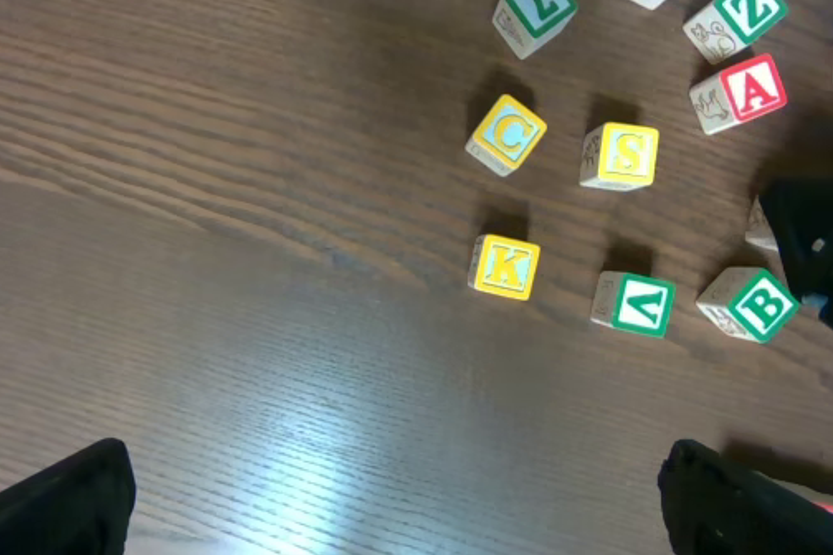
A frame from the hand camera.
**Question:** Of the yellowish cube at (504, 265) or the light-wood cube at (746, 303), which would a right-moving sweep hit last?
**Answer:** the light-wood cube

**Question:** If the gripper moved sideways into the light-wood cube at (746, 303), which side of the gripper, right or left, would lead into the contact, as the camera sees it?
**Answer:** right

